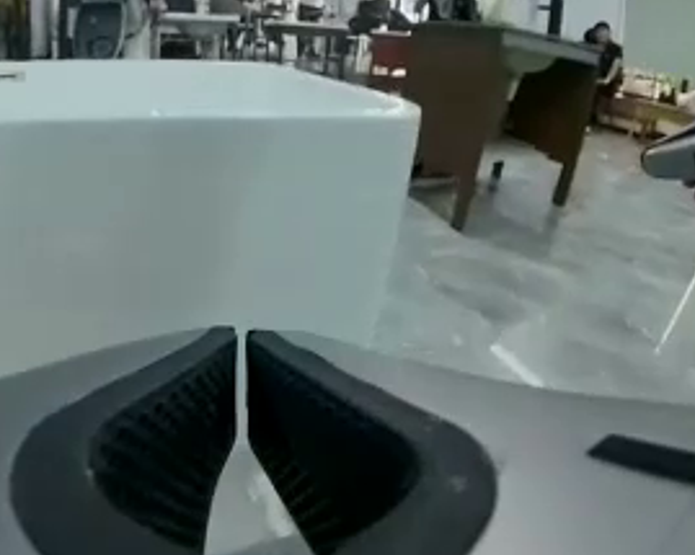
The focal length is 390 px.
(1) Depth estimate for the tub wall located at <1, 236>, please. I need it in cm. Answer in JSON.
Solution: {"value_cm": 29.6}
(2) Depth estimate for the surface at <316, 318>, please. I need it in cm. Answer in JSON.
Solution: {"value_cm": 56.1}
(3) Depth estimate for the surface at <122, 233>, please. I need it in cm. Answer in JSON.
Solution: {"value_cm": 35.8}
